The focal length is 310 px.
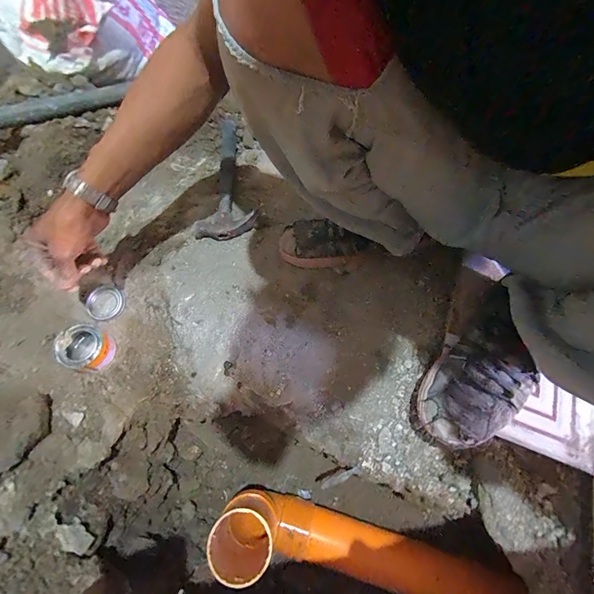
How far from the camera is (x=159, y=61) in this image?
36.6cm

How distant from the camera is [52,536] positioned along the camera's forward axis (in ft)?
1.372

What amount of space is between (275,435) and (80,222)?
18.38 inches

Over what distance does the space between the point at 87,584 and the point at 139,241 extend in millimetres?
506

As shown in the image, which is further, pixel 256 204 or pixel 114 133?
pixel 256 204

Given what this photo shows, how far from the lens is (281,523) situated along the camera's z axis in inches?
21.18

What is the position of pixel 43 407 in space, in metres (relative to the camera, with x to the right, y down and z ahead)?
(-0.369, 0.161, 0.451)

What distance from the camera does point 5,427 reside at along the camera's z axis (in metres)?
0.424

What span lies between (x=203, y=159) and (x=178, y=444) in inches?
23.19

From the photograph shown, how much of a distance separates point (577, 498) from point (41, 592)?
67.8cm

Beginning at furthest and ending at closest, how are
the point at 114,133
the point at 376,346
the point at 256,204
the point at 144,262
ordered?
the point at 256,204 → the point at 144,262 → the point at 376,346 → the point at 114,133

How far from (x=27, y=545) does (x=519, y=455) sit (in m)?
0.662

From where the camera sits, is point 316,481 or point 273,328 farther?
point 316,481

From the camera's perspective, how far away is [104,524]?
45.8 centimetres

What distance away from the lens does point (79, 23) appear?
57.3cm

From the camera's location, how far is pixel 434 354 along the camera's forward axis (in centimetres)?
47.7

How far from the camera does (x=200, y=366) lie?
1.623 feet

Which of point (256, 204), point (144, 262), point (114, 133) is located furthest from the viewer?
point (256, 204)

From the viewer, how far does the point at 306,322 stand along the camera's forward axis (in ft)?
1.704

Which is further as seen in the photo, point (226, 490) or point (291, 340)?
point (226, 490)

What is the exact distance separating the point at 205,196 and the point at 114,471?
51.0 cm

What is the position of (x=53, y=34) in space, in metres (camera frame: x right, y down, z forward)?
(-0.462, -0.498, 0.589)

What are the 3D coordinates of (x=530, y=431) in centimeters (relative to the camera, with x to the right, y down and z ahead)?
(32.0, 18.5, 42.5)
